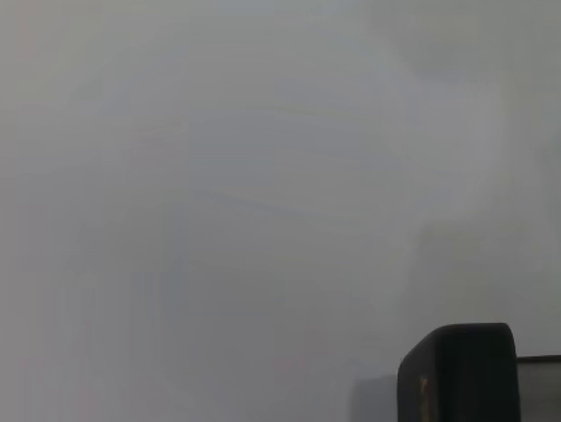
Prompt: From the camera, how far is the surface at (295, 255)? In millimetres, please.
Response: About 287 mm

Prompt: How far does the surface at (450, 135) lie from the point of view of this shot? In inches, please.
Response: About 11.3 in

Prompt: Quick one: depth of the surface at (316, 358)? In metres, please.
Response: About 0.273 m

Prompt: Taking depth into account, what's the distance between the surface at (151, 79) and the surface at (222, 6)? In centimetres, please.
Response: About 4.1 cm

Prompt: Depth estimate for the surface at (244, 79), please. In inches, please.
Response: About 12.4 in

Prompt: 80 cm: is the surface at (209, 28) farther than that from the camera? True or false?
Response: False

